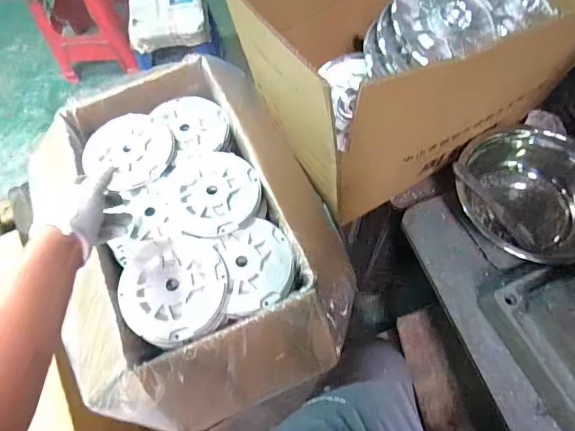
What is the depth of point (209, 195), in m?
0.59
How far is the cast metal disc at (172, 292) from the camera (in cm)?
54.4
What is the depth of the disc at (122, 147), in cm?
62.8
